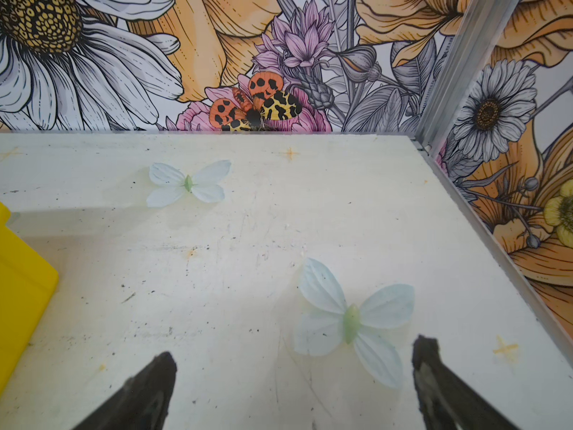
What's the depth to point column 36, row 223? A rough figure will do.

10 inches.

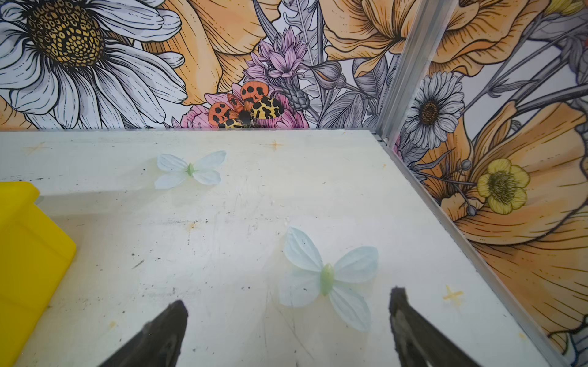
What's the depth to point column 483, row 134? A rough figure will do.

11 inches.

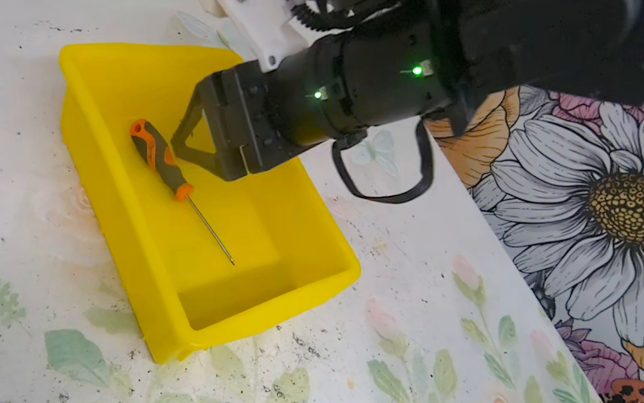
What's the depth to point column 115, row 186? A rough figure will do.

11 inches.

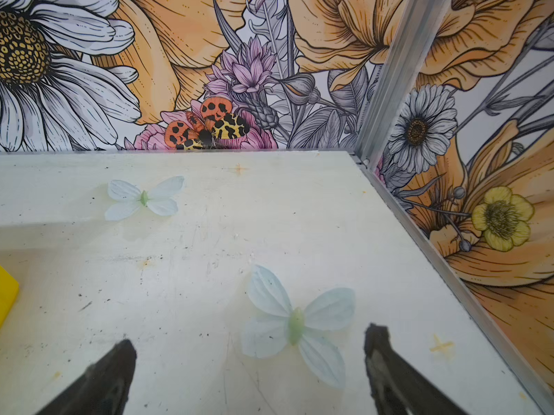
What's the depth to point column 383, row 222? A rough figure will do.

12 inches.

